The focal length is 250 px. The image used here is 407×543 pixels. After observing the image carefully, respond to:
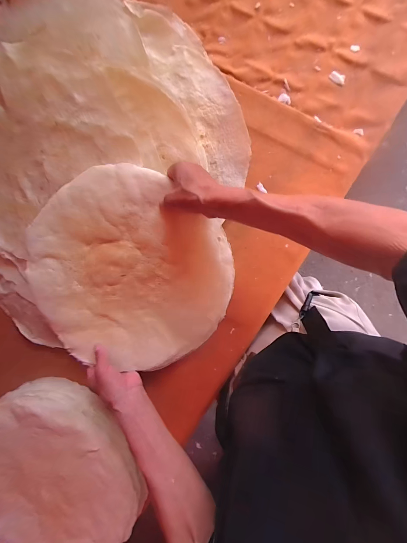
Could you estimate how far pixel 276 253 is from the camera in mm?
439

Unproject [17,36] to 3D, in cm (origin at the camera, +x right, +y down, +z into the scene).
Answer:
(-32.9, -41.4, 44.0)

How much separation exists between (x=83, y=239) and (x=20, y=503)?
58.3cm

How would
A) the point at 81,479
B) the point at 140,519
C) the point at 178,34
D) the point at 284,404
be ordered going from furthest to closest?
the point at 140,519 > the point at 81,479 > the point at 178,34 > the point at 284,404

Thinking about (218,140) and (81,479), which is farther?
(81,479)

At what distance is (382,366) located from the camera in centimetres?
24.6

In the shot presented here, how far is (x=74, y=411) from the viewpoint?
455 mm

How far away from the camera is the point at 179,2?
0.425 metres

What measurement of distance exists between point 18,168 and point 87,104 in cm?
18.0

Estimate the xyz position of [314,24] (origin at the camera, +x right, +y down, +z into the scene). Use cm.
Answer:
(17.8, -39.6, 40.2)

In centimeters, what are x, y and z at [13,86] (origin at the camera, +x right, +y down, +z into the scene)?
(-32.9, -31.9, 43.0)

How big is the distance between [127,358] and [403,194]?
132.6 centimetres

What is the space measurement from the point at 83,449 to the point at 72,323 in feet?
0.755

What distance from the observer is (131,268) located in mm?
445

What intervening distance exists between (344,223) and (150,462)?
1.358ft

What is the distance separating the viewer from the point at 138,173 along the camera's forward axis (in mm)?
395

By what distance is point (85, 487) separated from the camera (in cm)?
47.6

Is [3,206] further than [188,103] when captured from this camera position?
Yes

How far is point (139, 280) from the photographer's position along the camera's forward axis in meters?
0.454

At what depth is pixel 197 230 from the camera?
1.364ft

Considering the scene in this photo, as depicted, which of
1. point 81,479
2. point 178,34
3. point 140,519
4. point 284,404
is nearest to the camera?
point 284,404

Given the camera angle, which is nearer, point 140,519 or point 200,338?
point 200,338

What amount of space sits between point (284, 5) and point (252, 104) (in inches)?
6.32
